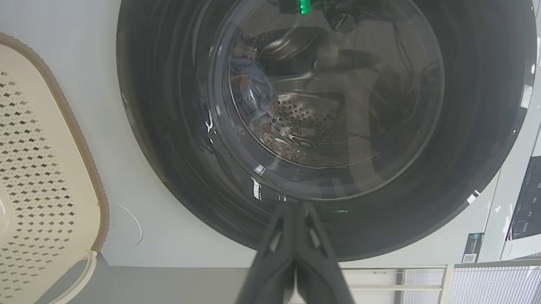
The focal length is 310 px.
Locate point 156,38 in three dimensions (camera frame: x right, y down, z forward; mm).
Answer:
(-127, -128, 369)

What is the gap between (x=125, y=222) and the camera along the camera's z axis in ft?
1.794

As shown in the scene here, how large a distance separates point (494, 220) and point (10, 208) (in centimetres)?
73.4

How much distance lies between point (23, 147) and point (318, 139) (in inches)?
16.11

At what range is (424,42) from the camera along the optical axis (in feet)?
1.175

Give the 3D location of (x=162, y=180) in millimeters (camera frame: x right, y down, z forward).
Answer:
(-151, 42, 447)

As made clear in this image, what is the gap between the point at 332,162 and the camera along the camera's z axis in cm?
44.8

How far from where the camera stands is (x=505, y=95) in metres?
0.316

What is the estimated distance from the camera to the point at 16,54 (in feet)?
1.242

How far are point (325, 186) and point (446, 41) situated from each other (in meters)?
0.244

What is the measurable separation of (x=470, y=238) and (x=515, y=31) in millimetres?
316

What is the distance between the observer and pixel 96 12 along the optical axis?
1.309 ft

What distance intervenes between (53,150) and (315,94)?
1.204 ft

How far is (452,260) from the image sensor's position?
469mm

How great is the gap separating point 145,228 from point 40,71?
0.928 ft

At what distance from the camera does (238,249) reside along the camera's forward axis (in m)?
0.533

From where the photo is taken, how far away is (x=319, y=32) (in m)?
0.383

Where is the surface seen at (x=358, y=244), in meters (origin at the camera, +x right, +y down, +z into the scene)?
(0.133, 0.140, 0.433)
